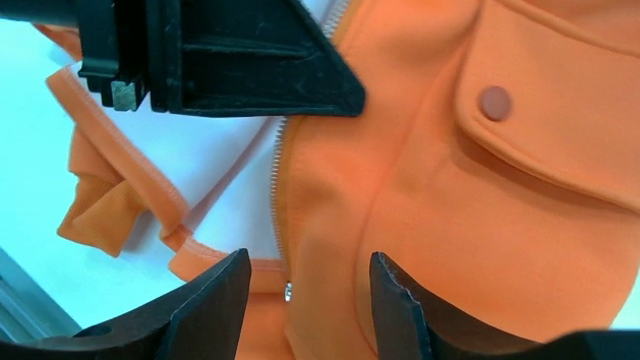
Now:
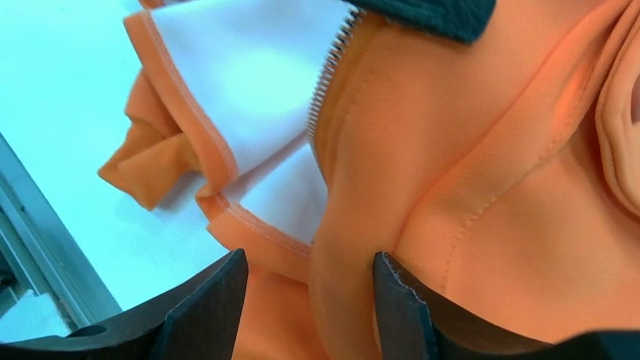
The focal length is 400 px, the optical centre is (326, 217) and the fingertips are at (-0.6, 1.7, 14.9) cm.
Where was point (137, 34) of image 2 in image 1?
[62, 92]
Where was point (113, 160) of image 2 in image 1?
[69, 217]
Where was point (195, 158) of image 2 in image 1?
[143, 200]
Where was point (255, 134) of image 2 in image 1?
[196, 167]
